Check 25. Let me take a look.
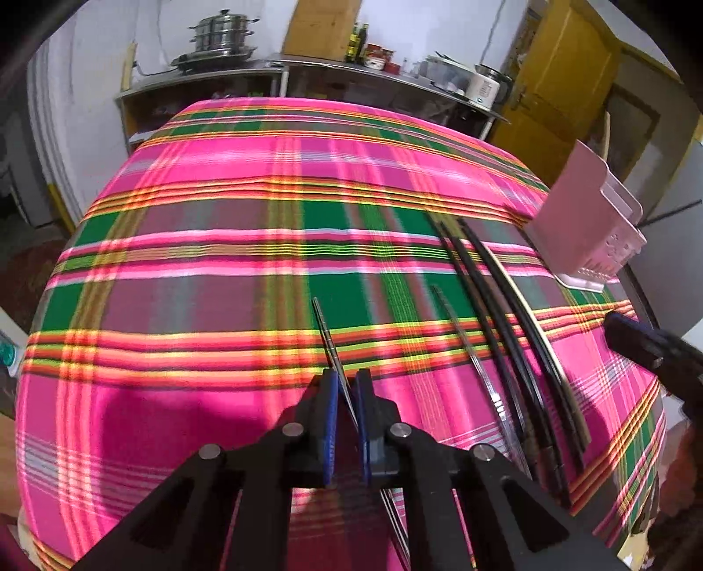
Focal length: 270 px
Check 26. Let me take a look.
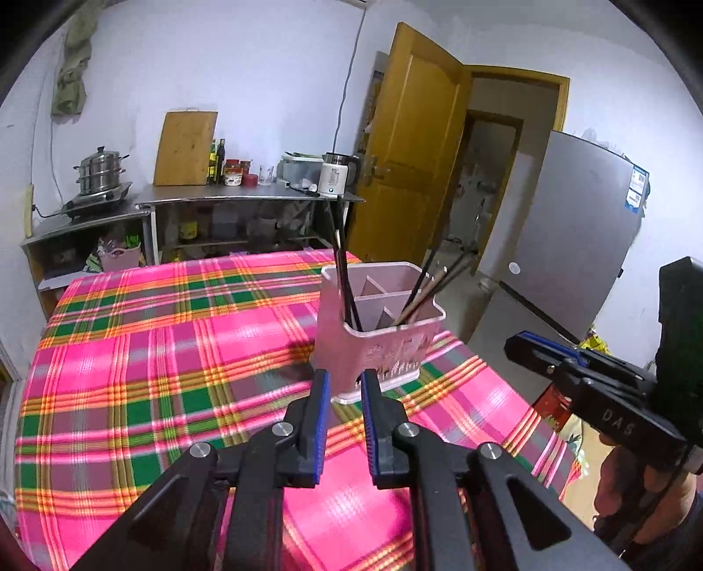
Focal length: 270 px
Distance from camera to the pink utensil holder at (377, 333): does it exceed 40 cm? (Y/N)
N.

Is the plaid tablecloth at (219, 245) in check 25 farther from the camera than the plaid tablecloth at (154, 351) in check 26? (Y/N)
N.

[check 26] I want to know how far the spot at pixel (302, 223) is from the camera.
162.9 cm.

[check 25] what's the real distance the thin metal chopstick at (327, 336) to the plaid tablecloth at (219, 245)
9.2 cm.

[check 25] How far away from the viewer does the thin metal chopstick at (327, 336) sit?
14.1 cm.

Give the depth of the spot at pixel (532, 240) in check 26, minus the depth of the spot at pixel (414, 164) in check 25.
66.1 cm.

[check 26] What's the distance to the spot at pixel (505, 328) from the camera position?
110.5 cm.

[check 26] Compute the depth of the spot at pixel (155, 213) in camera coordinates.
91.1 cm.

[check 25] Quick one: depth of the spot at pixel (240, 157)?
22.2 cm.

